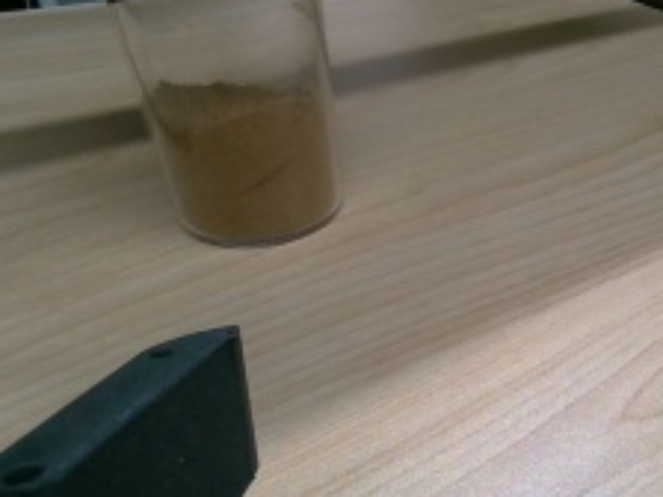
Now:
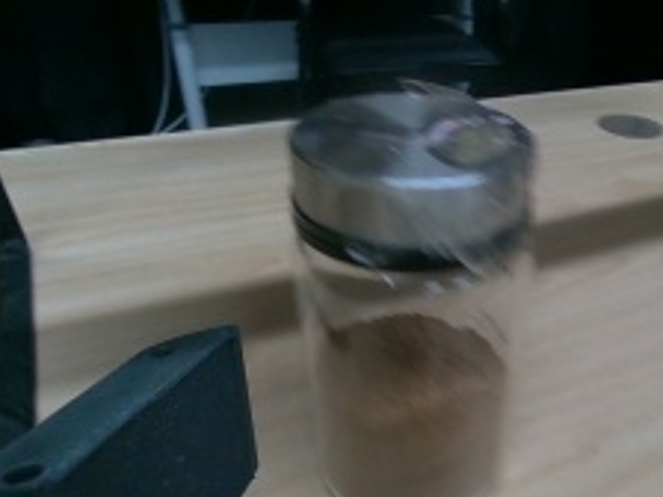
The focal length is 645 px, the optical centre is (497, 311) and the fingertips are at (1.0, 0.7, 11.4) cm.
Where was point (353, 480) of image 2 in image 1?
[203, 208]
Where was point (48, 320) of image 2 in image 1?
out of view
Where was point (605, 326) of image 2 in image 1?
[442, 117]
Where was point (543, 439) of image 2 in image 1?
[377, 188]
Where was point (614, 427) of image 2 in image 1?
[439, 176]
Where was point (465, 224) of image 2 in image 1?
out of view
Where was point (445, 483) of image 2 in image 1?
[277, 198]
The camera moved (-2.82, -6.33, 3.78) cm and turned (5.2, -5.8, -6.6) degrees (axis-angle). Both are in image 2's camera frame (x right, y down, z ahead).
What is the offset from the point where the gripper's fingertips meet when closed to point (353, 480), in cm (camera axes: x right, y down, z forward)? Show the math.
Same point in image 1: (203, 208)
Lens distortion: small
Corrected for the turn = (203, 208) rotated by (-5.2, 5.8, 6.6) degrees = (291, 242)
Parallax in y = 242 - 480 = -238 px
Pixels from centre = 242 - 311 = -69 px
Depth = (focal length × move down - pixels from centre × move ahead) / parallax = (645 × (-6.33) - (-69) × 3.78) / (-238) = (-4082.85 - (-260.82)) / (-238) = -3822.03 / (-238) = 16.1 cm
Right of the camera = (x - centre x) × depth / focal length = (353 - 497) × 16.1 / 645 = -3.6 cm
Down from the camera = (y - centre y) × depth / focal length = (480 - 311) × 16.1 / 645 = 4.2 cm
Offset = (right, down, depth) - fingertips = (-3.6, 4.2, 16.1) - (1.0, 0.7, 11.4) = (-4.6, 3.5, 4.7) cm
Between the fingers? no
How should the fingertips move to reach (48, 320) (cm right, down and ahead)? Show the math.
Same point in image 1: out of view, so can't triangulate
Estimated depth ≈ 21.8 cm
Right of the camera = (x - centre x) × depth / focal length = (48 - 497) × 21.8 / 645 = -15.2 cm
Down from the camera = (y - centre y) × depth / focal length = (320 - 311) × 21.8 / 645 = 0.3 cm
Offset = (right, down, depth) - fingertips = (-15.2, 0.3, 21.8) - (1.0, 0.7, 11.4) = (-16.2, -0.4, 10.4) cm
Between the fingers? no
